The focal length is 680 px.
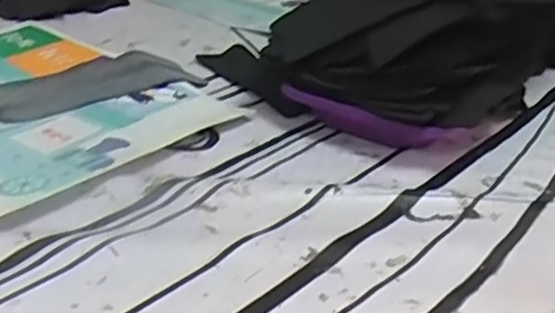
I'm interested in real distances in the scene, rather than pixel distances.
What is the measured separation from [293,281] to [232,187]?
0.122 m

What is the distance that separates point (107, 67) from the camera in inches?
29.17

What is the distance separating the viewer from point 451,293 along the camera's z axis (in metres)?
0.460

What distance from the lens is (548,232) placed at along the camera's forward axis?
51.7 cm

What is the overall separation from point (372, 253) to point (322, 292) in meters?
0.059

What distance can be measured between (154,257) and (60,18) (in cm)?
54.4

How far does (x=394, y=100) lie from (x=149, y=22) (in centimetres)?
43.2

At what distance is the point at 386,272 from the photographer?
18.99 inches

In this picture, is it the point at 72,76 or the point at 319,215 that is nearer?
the point at 319,215

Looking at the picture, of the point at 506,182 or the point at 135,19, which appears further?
the point at 135,19

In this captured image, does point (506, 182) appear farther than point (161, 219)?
Yes

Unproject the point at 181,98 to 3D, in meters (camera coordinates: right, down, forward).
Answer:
(-0.098, -0.059, 0.697)

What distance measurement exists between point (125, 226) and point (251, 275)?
0.108 m

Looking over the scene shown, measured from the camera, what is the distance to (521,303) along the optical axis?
0.452m

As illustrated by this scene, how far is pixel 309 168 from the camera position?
0.594 metres

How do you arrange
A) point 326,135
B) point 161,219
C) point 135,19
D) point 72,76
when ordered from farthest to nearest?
point 135,19, point 72,76, point 326,135, point 161,219

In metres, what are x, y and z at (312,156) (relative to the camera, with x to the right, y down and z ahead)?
(0.031, 0.000, 0.615)

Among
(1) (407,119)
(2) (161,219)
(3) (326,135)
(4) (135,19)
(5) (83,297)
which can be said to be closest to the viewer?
(5) (83,297)

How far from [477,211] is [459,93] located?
10.2cm

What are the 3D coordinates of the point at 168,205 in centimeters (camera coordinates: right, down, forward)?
(-8.6, 3.8, 53.4)

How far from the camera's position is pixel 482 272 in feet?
1.601

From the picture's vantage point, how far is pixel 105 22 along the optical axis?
0.899m

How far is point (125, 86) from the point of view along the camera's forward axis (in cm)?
70.7
